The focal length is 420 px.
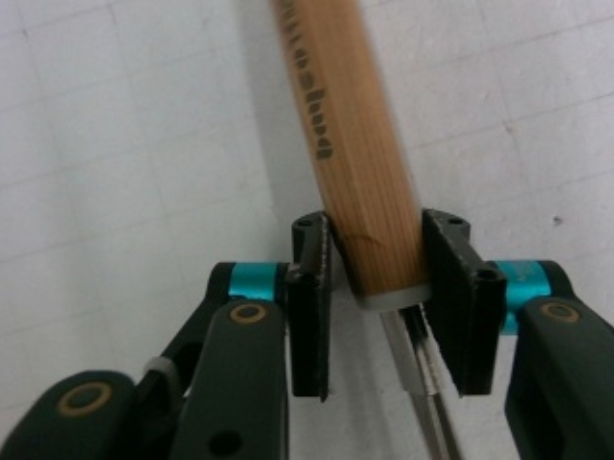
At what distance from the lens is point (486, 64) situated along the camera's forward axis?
10.3cm

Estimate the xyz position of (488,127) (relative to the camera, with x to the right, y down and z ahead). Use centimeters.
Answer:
(4.6, -2.6, 10.3)

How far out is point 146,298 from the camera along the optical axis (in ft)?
0.367

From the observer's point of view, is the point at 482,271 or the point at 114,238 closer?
the point at 482,271

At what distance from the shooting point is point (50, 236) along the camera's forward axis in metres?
0.114

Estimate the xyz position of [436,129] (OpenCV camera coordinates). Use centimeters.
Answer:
(3.3, -2.6, 10.4)

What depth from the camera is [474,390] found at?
7.0 cm

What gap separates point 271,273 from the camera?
7.4 cm

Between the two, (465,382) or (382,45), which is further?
(382,45)

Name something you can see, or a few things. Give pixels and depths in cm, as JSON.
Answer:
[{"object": "round wooden tool handle", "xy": [350, 144], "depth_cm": 8.4}]

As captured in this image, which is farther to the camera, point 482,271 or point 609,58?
point 609,58

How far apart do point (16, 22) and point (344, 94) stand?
93mm

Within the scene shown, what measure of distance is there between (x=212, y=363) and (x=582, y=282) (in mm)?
95

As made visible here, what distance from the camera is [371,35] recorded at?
0.345ft

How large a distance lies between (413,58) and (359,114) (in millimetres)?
33

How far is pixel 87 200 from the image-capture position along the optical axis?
0.113 metres

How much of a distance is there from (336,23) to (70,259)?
0.293 feet

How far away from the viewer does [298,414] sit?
0.109 meters
